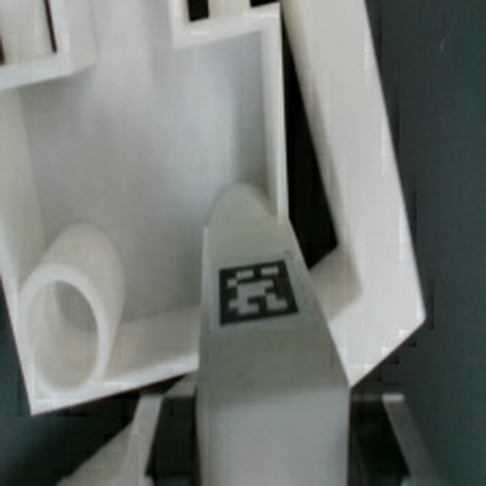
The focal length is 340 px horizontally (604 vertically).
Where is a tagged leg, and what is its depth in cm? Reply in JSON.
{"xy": [259, 293], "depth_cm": 9.4}
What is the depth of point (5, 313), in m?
0.151
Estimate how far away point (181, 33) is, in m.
0.110
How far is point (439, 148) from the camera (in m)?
0.154
